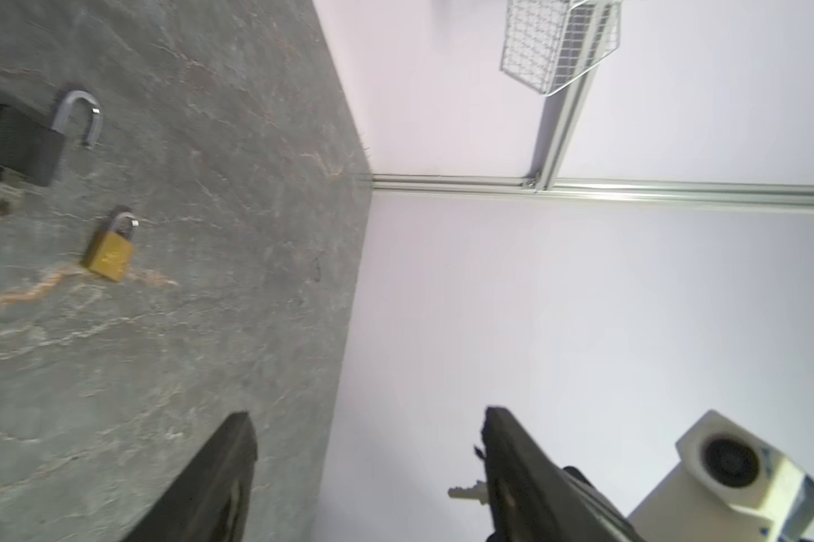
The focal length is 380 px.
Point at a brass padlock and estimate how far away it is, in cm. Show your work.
Location: (107, 260)
Edge pixels: (100, 274), (131, 212)
Apparent size = sqrt((131 - 100)^2 + (274 - 212)^2) = 69 px
Actual size ≈ 4.4 cm
Distance = focal length * actual size / apparent size = 380 * 4.4 / 69 = 24.2 cm
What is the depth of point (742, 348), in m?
0.670
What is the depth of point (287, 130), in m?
0.475
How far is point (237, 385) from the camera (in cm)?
39.8
